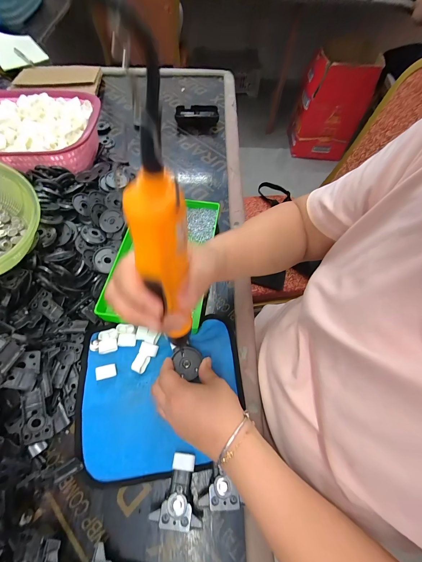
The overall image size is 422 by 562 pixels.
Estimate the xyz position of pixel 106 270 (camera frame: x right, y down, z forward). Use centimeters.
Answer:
(-17.0, -1.7, 41.0)

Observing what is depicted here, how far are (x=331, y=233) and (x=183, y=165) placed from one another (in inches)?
15.28

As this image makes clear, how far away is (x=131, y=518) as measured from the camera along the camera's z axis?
28.4cm

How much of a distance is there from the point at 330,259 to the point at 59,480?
41.3 cm

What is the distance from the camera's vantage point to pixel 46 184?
43.4 centimetres

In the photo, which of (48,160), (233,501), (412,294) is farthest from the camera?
(48,160)

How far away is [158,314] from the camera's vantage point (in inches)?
7.22

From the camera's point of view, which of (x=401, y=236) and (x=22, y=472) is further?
(x=22, y=472)

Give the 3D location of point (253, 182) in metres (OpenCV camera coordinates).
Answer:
(0.286, -0.662, 1.691)

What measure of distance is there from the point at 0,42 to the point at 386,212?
115.8 centimetres

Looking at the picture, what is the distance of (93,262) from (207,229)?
20.0 centimetres

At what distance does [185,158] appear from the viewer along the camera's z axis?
583 millimetres

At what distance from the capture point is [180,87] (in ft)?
2.39

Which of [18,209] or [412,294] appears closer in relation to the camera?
[412,294]

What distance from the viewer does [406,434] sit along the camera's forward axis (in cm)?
18.3

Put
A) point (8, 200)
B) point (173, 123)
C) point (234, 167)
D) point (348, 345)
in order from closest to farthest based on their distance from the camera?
point (348, 345) < point (8, 200) < point (234, 167) < point (173, 123)

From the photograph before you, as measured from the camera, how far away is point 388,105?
66.3cm

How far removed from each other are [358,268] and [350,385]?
0.358ft

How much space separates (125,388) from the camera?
13.47 inches

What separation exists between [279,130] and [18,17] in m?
1.37

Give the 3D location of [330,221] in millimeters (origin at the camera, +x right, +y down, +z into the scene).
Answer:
(142, -71, 301)

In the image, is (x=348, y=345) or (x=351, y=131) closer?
(x=348, y=345)

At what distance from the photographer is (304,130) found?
150.1 cm
